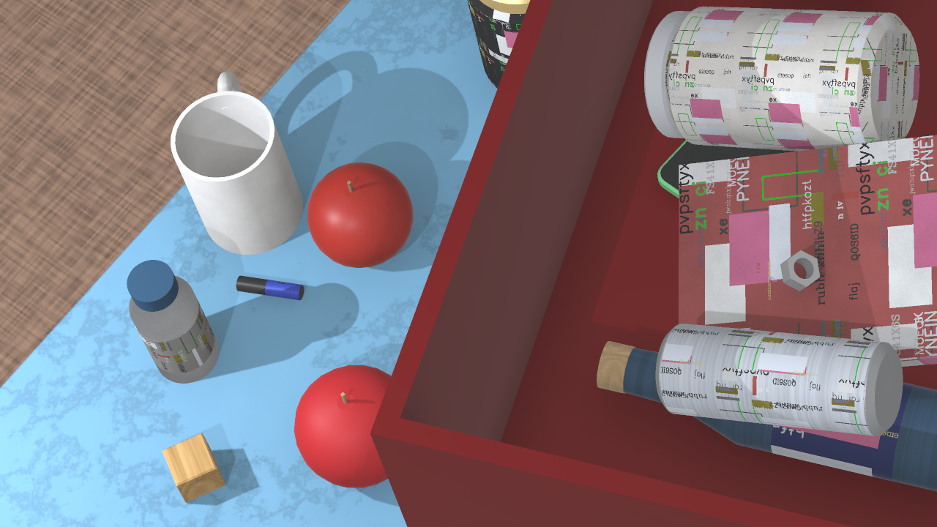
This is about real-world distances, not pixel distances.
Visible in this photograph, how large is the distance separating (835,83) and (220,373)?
454 millimetres

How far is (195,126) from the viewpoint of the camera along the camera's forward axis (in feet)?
5.806

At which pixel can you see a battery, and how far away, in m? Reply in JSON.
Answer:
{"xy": [269, 288], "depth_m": 1.782}

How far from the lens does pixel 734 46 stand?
162.6 cm

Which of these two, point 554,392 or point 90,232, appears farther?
point 90,232

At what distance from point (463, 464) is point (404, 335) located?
0.291m

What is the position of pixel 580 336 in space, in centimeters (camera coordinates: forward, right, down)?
(174.0, 7.2, 4.7)

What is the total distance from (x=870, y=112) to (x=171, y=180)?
4.408 ft

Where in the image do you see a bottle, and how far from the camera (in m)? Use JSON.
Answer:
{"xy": [171, 323], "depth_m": 1.702}

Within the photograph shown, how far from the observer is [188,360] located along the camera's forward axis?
1.742 metres

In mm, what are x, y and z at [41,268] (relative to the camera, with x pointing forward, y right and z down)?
(2785, -440, 6)

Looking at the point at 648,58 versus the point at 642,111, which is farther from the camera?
the point at 642,111

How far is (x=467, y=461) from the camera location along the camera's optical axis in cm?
147.5

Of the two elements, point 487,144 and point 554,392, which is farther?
point 554,392

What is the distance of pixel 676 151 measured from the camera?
178.8cm

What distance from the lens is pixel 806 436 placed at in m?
1.633

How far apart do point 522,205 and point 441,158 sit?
0.194 meters

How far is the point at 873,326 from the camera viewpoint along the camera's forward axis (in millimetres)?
1565

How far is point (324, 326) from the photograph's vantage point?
1773mm
